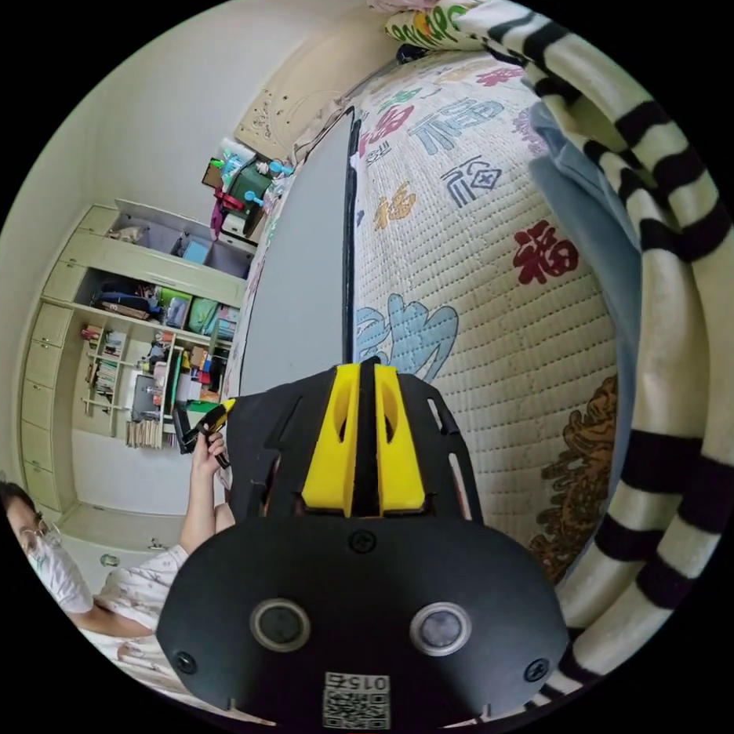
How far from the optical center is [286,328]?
0.557 metres

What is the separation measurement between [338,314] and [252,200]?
3307mm

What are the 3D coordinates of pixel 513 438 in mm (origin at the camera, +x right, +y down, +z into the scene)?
(140, 68, 179)

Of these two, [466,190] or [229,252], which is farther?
[229,252]

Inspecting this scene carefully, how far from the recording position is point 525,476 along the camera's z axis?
0.161 meters

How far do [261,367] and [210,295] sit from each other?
3907 millimetres

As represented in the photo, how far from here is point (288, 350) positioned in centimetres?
51.5

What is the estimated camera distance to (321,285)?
45.5 cm

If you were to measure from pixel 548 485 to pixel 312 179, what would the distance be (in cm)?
132.9

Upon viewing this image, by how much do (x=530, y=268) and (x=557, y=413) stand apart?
15.1 centimetres

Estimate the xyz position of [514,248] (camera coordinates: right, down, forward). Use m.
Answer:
(0.169, -0.136, 0.202)

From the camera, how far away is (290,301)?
1.908ft

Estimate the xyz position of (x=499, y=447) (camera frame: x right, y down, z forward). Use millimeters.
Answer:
(131, 78, 187)

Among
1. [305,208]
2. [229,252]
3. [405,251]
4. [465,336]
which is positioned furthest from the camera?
[229,252]

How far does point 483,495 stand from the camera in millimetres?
184

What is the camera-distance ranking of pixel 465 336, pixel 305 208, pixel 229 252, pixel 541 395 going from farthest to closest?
pixel 229 252 → pixel 305 208 → pixel 465 336 → pixel 541 395

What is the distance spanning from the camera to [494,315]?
8.46 inches

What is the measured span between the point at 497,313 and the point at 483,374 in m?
0.069

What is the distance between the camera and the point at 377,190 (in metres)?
0.423

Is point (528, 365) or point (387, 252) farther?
point (387, 252)

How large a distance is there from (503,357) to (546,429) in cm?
8.3

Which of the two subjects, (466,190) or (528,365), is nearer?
(528,365)

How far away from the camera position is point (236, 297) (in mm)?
3741
